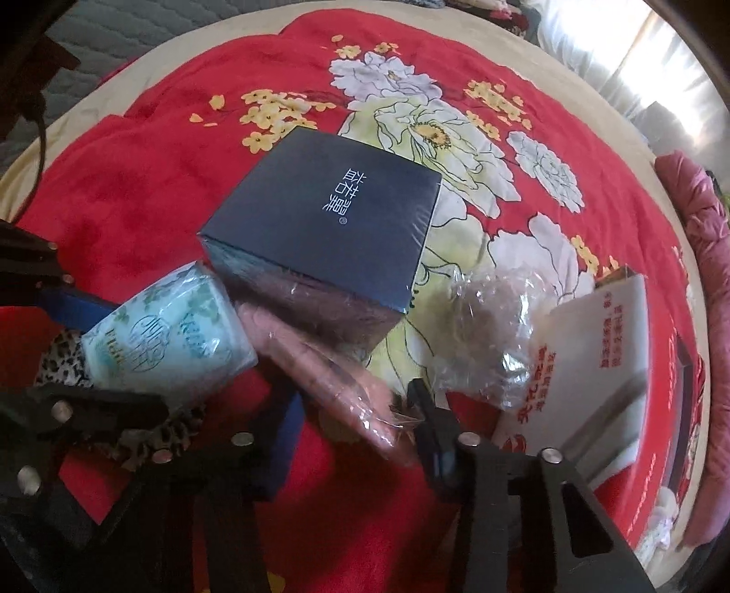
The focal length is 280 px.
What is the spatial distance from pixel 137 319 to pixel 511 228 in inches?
8.81

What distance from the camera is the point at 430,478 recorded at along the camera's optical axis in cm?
7.0

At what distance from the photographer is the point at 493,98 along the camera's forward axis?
0.26 meters

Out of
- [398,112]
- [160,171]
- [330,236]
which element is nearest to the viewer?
[330,236]

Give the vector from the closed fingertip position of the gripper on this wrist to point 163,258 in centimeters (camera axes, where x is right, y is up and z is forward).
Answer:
(-11.7, 6.9, 0.7)

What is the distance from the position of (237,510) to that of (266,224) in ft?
0.27

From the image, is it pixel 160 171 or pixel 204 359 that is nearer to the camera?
pixel 204 359

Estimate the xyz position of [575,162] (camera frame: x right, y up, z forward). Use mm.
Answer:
(280, 194, 245)

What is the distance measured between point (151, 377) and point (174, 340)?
0.061 ft

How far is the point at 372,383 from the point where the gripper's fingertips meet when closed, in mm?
24

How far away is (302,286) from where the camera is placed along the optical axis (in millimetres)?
88

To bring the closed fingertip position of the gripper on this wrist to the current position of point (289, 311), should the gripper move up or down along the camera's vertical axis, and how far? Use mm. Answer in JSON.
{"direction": "up", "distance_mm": 37}

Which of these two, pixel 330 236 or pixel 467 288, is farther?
pixel 467 288

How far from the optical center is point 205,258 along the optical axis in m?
0.14

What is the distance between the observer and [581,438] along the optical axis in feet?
0.24

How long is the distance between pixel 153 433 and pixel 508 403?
16.2 cm

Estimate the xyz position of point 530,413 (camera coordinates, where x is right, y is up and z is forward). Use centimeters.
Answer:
(7.8, -4.6, 10.5)

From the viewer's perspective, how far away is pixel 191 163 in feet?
0.51

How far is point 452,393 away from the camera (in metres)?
0.13

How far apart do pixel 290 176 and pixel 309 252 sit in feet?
0.12

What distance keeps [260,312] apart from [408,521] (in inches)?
4.75

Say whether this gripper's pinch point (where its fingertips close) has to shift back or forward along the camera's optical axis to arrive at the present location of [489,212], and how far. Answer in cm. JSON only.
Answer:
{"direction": "forward", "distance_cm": 4.7}

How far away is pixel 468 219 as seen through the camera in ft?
0.56

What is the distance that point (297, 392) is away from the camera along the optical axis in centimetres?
9.8

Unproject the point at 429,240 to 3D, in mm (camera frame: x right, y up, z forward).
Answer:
(42, 43, 163)

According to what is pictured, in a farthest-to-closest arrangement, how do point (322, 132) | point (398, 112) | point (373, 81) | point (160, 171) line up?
point (373, 81) → point (398, 112) → point (160, 171) → point (322, 132)
